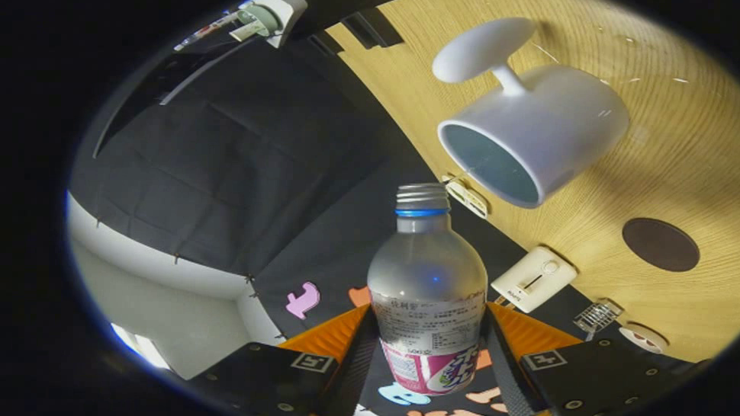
What distance is there between the cup at <537, 138> and the surface at <464, 180>?
=> 47.9 cm
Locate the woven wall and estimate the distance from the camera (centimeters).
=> not visible
What's the straight distance from the surface at <520, 304> over to the surface at <306, 294>?
=> 92.3 cm
